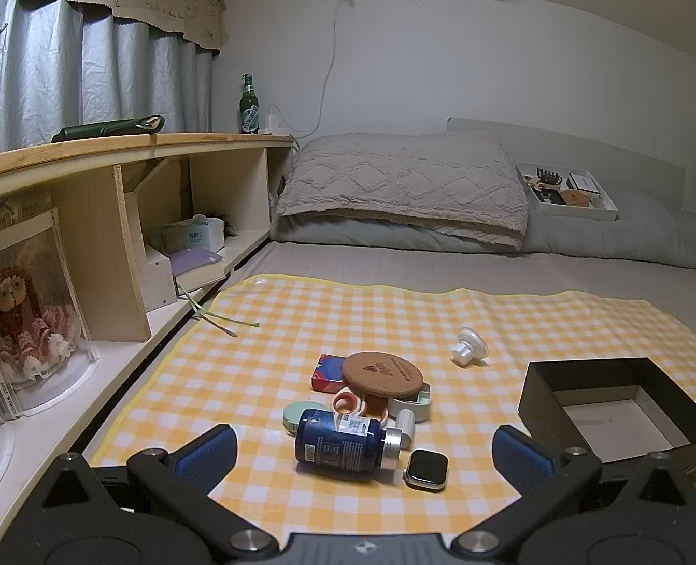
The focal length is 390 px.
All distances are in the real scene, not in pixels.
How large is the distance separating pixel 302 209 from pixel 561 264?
2.473 feet

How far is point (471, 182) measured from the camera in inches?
40.92

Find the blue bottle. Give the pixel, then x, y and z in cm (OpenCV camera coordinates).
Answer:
(341,440), at (-0.7, 13.5, 31.1)

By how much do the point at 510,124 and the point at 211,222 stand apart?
3.685ft

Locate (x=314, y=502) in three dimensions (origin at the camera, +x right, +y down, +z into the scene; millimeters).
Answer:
(-30, 183, 286)

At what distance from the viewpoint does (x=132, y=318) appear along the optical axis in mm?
480

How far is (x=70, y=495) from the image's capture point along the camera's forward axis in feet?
0.224

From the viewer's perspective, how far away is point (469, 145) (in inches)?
44.66

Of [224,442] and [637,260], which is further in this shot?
[637,260]

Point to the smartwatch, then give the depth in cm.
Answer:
(426, 469), 32.0 cm

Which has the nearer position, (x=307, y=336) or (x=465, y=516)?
(x=465, y=516)

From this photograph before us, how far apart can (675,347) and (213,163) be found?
49.59 inches

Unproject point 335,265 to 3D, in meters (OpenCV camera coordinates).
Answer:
(-0.031, -0.040, 0.932)

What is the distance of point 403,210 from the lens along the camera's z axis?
1.053 metres

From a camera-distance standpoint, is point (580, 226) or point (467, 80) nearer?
point (580, 226)

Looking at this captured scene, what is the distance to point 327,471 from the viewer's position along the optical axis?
325mm

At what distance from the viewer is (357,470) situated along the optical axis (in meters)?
0.314

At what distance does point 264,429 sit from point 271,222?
82.7 centimetres

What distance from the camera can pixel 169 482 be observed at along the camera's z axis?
7.4 centimetres
